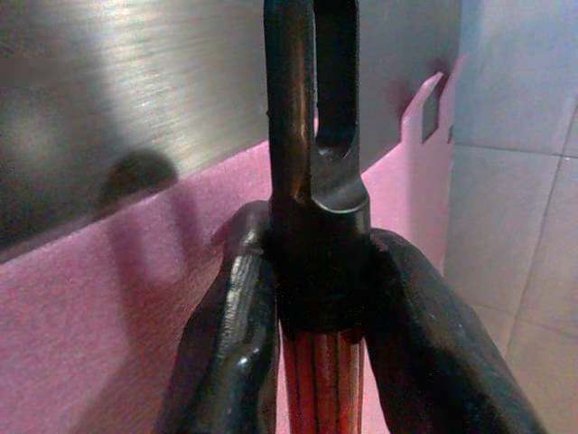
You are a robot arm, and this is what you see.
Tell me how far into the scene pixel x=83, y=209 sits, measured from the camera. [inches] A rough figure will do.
About 3 inches.

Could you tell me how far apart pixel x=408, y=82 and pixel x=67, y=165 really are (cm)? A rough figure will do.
About 21 centimetres.

